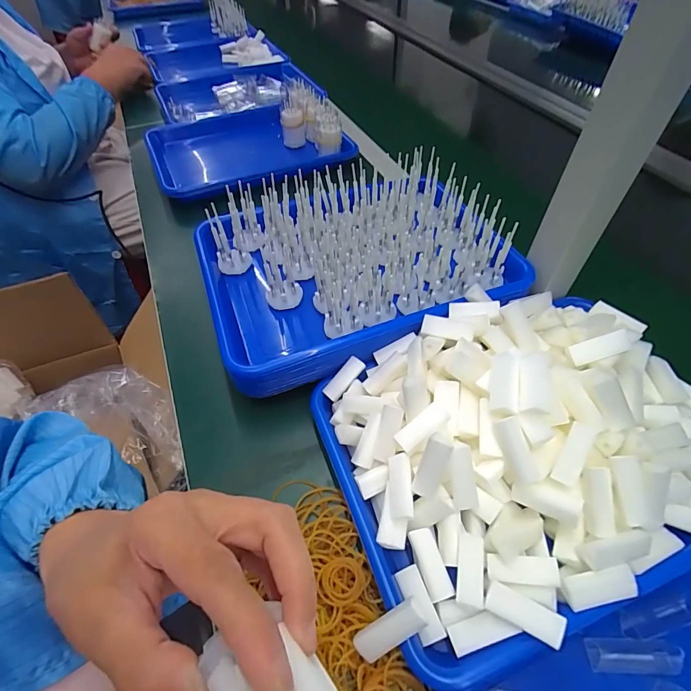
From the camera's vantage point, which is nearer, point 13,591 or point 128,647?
point 128,647

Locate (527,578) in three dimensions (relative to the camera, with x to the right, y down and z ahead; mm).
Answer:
(123, 157, 264)

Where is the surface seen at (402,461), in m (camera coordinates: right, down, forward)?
(0.044, 0.089, 0.299)

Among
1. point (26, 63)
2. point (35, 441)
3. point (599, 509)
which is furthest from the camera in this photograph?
point (26, 63)

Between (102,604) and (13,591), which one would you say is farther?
(13,591)

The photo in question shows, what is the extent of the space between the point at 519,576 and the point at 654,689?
0.106 m

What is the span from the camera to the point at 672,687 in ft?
0.821

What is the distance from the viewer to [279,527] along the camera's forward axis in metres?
0.161

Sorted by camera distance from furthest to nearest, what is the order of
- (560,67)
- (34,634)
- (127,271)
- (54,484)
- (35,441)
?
(560,67), (127,271), (35,441), (54,484), (34,634)

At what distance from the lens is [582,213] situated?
353 mm

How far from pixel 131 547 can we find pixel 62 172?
3.001 ft

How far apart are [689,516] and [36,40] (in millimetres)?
1400

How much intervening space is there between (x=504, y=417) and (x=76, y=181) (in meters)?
0.998

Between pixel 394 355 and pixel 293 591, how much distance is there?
24.0 centimetres

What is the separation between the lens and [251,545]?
0.162 meters

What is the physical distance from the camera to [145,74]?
0.898m

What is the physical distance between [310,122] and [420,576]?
73.2 cm

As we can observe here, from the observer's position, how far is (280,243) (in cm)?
47.5

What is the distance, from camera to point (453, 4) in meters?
1.779

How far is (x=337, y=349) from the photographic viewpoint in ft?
1.183

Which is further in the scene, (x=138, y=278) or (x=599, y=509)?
(x=138, y=278)

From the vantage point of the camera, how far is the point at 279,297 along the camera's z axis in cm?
41.2

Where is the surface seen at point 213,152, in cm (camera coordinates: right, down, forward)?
(-25.9, -37.8, 76.5)
